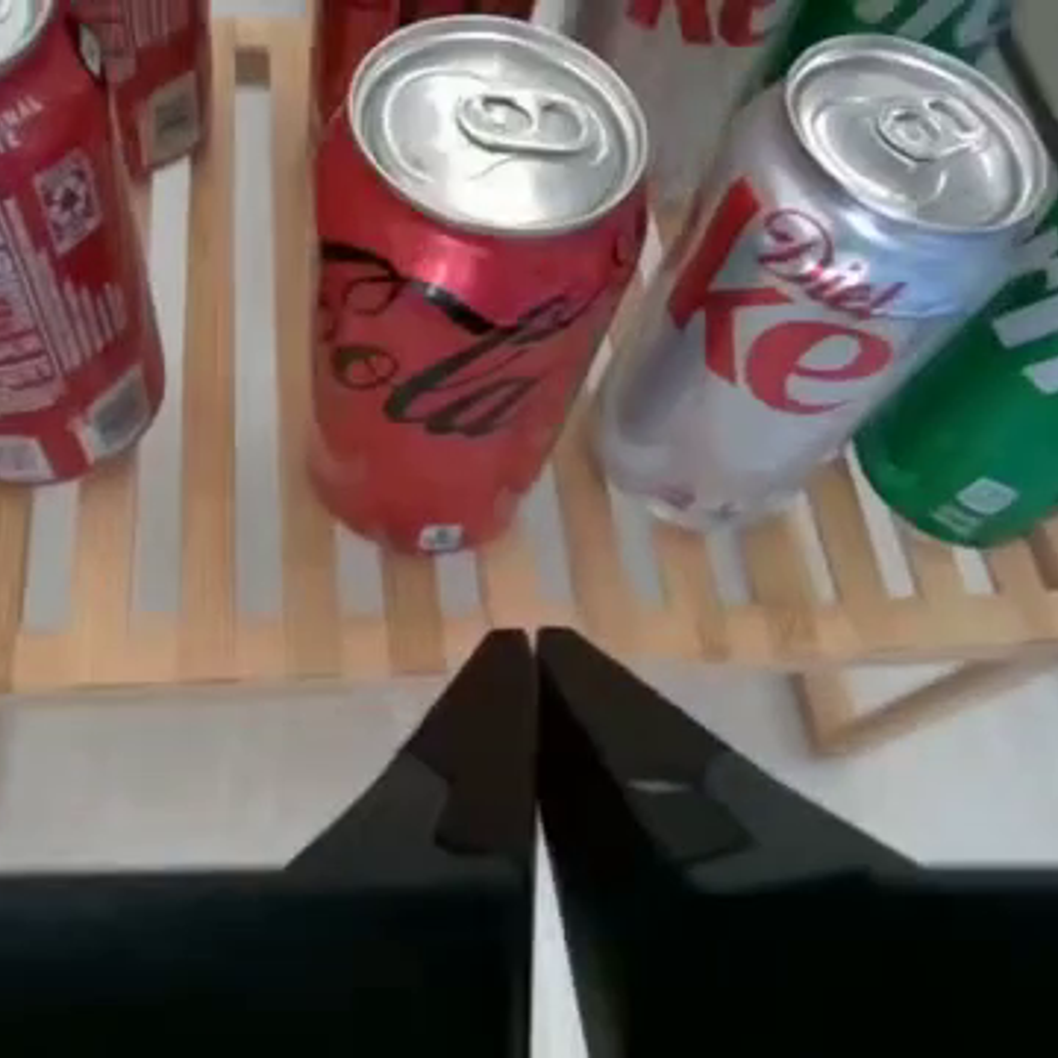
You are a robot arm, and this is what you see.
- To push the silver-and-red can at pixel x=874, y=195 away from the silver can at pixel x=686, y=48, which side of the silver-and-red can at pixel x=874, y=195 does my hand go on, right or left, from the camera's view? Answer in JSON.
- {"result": "left"}
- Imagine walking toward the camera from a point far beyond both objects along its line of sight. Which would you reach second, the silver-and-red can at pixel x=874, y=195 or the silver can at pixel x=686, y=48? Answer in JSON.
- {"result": "the silver-and-red can"}
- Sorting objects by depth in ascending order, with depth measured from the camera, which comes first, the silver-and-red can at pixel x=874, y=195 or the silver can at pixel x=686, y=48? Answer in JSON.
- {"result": "the silver-and-red can"}
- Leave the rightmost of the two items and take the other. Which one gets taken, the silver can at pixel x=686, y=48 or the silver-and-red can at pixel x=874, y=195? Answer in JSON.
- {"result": "the silver can"}
